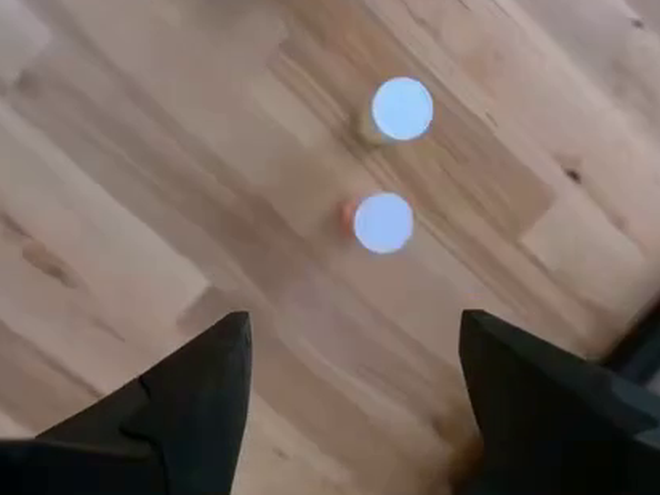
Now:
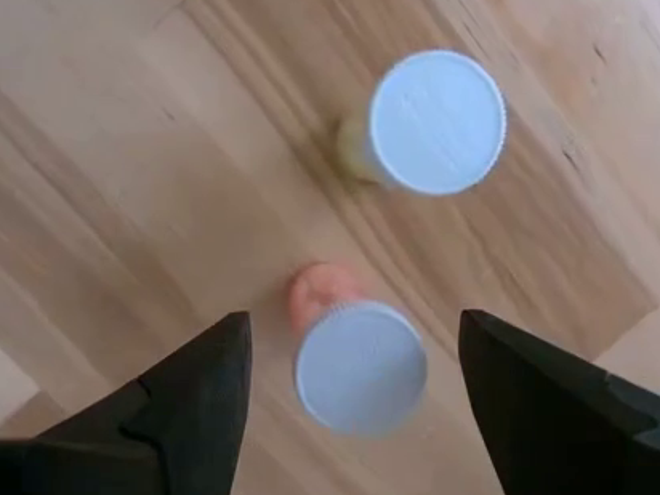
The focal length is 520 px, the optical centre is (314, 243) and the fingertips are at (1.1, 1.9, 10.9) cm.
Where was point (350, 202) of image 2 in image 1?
[368, 157]
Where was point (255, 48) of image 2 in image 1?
[308, 83]
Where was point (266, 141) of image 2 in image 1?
[319, 131]
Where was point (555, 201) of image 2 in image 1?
[485, 143]
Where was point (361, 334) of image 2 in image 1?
[382, 202]
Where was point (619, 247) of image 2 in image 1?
[528, 165]
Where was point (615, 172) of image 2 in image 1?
[519, 121]
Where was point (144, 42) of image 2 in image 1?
[248, 86]
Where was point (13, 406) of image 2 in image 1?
[195, 295]
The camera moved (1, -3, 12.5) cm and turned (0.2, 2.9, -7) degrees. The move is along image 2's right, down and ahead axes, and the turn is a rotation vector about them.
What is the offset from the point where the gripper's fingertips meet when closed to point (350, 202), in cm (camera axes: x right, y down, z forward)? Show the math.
Match in image 1: (368, 157)
Lens distortion: small
With the camera's turn undone = (368, 157) rotated by (-0.2, -2.9, 7) degrees = (351, 165)
Disparity in y = 165 - 202 = -37 px
Pixels from centre = 165 - 243 = -78 px
Depth = (focal length * move down - pixels from centre * move ahead) / disparity = (520 * (-3) - (-78) * 12.5) / (-37) = (-1560 - (-975)) / (-37) = -585 / (-37) = 15.8 cm
Right of the camera = (x - centre x) * depth / focal length = (350 - 314) * 15.8 / 520 = 1.1 cm
Down from the camera = (y - centre y) * depth / focal length = (202 - 243) * 15.8 / 520 = -1.2 cm
Offset = (right, down, depth) - fingertips = (1.1, -1.2, 15.8) - (1.1, 1.9, 10.9) = (0.0, -3.1, 4.9) cm
Would the fingertips close on that exact spot? no
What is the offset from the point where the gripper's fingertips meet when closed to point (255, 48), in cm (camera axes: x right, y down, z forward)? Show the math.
Match in image 1: (308, 83)
Lens distortion: small
With the camera's turn undone = (308, 83) rotated by (-0.2, -2.9, 7) degrees = (301, 84)
Disparity in x = 301 - 255 = 46 px
Pixels from centre = 301 - 314 = -13 px
Depth = (focal length * move right - pixels from centre * move ahead) / disparity = (520 * 1 - (-13) * 12.5) / 46 = (520 - (-162.5)) / 46 = 682.5 / 46 = 14.8 cm
Right of the camera = (x - centre x) * depth / focal length = (255 - 314) * 14.8 / 520 = -1.7 cm
Down from the camera = (y - centre y) * depth / focal length = (48 - 243) * 14.8 / 520 = -5.5 cm
Offset = (right, down, depth) - fingertips = (-1.7, -5.5, 14.8) - (1.1, 1.9, 10.9) = (-2.8, -7.4, 3.9) cm
Would the fingertips close on that exact spot? no
